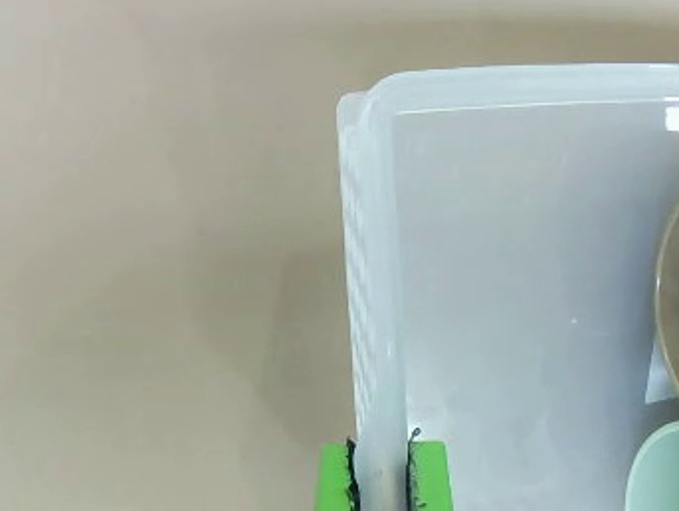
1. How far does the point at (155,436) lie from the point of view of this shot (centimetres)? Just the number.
28.6
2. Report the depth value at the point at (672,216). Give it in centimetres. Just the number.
21.7
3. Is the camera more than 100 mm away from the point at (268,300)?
yes
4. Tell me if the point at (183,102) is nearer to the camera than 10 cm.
no
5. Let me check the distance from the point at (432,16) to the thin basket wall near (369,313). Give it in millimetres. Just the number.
124
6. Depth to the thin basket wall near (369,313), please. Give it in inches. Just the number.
6.2
